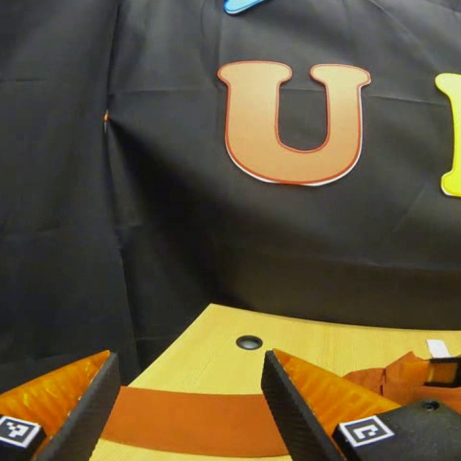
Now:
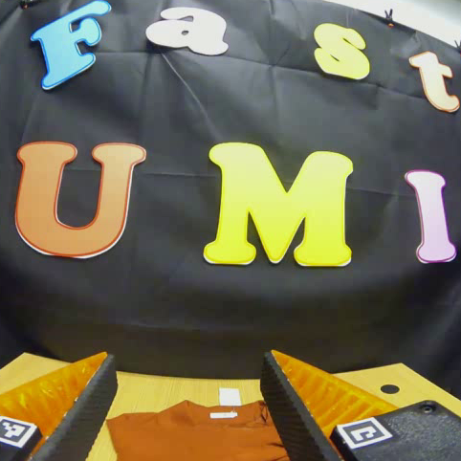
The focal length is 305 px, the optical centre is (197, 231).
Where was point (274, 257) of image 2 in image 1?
out of view
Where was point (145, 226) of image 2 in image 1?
[381, 151]
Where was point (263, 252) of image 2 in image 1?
out of view
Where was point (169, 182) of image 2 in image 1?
[399, 106]
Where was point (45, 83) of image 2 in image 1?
[229, 8]
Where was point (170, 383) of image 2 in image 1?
[383, 334]
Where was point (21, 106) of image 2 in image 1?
[206, 30]
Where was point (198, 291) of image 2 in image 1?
[436, 225]
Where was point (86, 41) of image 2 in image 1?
out of view
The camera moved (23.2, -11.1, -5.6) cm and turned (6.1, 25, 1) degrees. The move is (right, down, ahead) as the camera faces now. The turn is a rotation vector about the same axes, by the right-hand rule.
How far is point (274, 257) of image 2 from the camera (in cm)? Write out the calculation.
Match in image 1: out of view, so can't triangulate
Depth ≈ 70.4 cm
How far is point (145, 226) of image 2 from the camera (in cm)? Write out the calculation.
Match in image 1: (381, 151)
Lens distortion: too large to triangulate
Depth ≈ 69.3 cm
